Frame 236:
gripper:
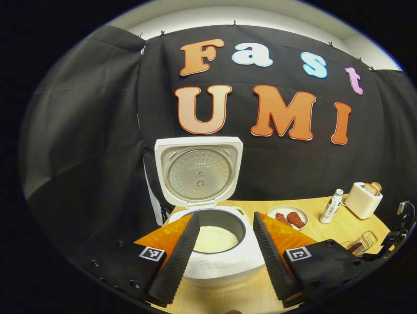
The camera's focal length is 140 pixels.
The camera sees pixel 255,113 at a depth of sixty-five centimetres.
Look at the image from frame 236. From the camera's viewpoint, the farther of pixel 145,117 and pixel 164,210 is pixel 164,210.
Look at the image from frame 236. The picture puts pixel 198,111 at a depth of seventy-five centimetres.
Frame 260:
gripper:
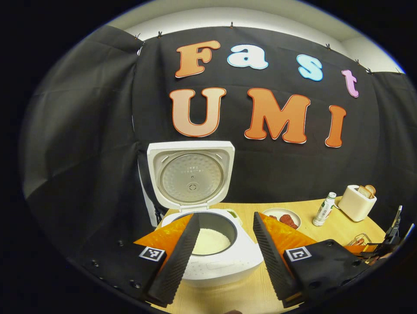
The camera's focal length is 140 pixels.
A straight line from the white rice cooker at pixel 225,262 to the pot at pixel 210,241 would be twenty centimetres long.
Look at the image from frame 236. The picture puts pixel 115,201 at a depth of sixty-four centimetres.
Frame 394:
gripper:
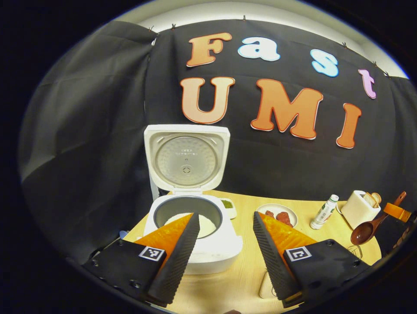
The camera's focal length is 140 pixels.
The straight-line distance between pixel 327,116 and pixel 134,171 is one hundred twenty-five centimetres.
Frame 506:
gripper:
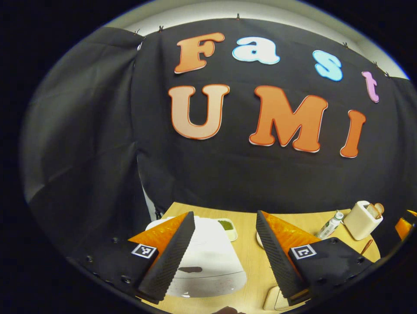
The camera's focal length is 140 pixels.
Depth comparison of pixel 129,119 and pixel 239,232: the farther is pixel 129,119.
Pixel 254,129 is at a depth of fifty-nine centimetres.
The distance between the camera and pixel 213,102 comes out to sixty-one centimetres.
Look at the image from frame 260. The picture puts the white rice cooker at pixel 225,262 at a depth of twenty-three centimetres.
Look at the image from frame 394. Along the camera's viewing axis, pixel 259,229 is eleven centimetres out.
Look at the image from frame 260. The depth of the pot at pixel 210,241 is forty-one centimetres.
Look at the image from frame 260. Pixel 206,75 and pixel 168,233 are eighty-two centimetres apart.
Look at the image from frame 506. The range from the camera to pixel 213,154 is seventy centimetres.
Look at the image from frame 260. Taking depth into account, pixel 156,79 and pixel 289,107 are eighty-four centimetres apart.
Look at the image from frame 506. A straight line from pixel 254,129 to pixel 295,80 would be thirty-four centimetres long.
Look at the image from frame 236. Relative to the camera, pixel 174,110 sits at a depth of eighty-two centimetres.
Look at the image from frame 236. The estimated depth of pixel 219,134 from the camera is seventy-five centimetres.
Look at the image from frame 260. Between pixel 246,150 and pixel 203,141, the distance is forty centimetres.
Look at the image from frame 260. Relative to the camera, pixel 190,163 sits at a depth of thirty-nine centimetres.
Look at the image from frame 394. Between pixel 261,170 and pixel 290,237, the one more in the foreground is pixel 290,237.
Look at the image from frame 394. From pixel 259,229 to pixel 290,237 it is four centimetres.
